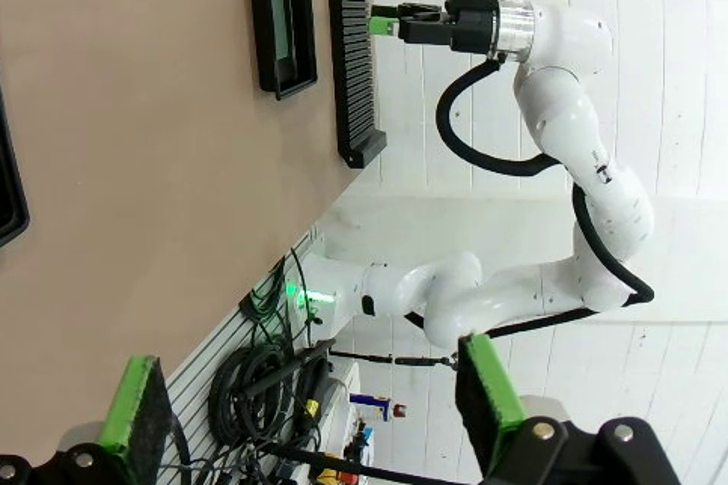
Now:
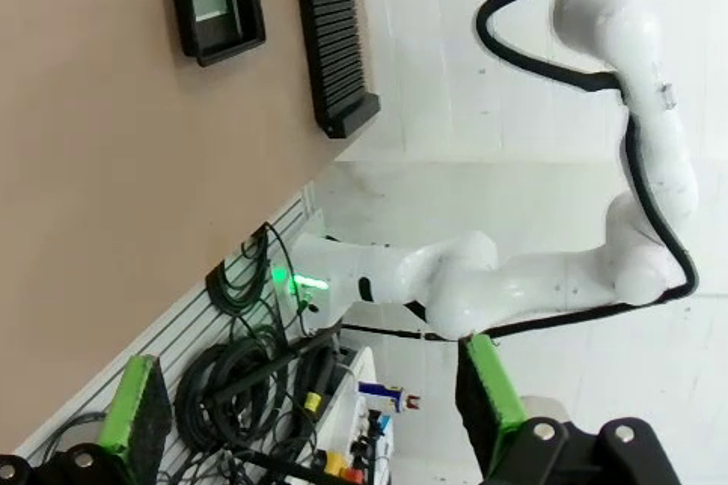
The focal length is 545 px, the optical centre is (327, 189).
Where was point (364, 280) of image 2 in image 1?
[365, 296]
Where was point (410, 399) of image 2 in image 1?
[398, 408]
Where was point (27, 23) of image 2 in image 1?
[167, 52]
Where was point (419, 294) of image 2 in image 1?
[417, 307]
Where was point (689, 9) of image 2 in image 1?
[652, 63]
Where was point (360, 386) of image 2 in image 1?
[351, 396]
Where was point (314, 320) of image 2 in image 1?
[318, 331]
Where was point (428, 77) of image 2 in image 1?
[408, 117]
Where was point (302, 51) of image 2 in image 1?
[333, 91]
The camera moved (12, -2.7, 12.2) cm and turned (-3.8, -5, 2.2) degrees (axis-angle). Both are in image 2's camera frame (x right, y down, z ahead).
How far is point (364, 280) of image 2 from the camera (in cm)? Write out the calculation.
In image 1: (365, 296)
Lens distortion: small
Corrected for the turn = (365, 296) rotated by (3.8, 5, -2.2) degrees = (416, 257)
Shift in x = 416 - 364 = 52 px
Pixels from centre = 416 - 327 = 89 px
Depth = (focal length * move right - pixels from centre * move ahead) / shift = (545 * 12 - 89 * 12.2) / 52 = (6540 - 1085.8) / 52 = 5454.2 / 52 = 104.9 cm
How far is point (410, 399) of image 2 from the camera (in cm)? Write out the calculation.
In image 1: (398, 408)
Lens distortion: too large to triangulate
Depth ~ 121.0 cm
